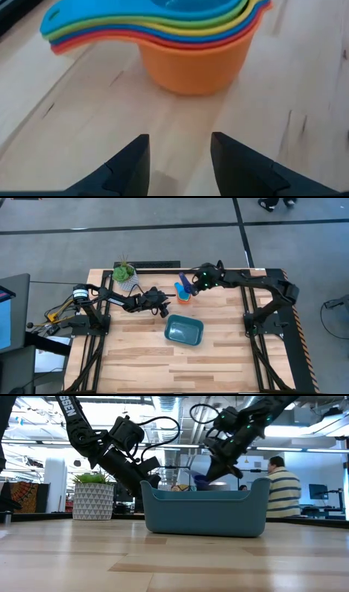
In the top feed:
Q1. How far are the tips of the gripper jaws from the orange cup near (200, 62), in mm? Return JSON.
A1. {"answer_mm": 55}

